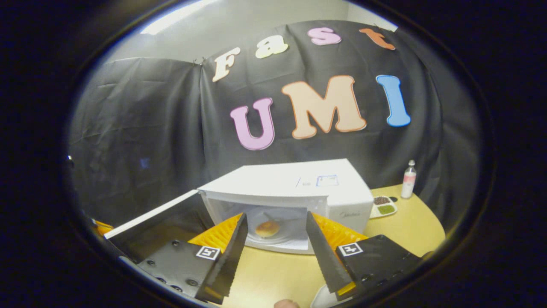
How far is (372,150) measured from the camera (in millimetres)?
530

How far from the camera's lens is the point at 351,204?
0.565ft

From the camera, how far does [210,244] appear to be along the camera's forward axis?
78mm

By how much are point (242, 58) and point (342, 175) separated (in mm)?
955

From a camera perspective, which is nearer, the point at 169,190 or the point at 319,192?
the point at 319,192

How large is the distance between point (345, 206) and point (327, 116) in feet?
1.716

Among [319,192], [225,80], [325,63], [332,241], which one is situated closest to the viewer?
[332,241]

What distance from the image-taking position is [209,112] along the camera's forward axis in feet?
2.671

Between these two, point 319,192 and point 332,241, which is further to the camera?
point 319,192

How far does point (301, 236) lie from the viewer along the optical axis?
0.325 metres

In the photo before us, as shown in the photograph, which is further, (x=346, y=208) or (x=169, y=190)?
(x=169, y=190)

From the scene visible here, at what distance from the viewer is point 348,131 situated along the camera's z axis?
22.01 inches

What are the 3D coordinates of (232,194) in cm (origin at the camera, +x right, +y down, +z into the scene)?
(-9.1, 9.2, 27.6)

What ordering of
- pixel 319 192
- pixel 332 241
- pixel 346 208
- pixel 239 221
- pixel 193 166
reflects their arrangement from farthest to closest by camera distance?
pixel 193 166 → pixel 319 192 → pixel 346 208 → pixel 239 221 → pixel 332 241

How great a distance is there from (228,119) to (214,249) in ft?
2.746

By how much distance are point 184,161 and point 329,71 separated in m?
1.173

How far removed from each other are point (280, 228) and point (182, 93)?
1.167 meters

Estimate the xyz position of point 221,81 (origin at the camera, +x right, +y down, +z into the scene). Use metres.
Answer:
(-0.369, -0.596, 0.758)

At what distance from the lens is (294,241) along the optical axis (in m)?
0.313

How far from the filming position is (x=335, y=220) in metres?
0.188

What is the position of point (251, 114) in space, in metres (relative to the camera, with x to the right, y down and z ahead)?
(-0.128, -0.276, 0.732)

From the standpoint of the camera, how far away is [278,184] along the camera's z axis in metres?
0.300

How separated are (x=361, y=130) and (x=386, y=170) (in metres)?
0.266
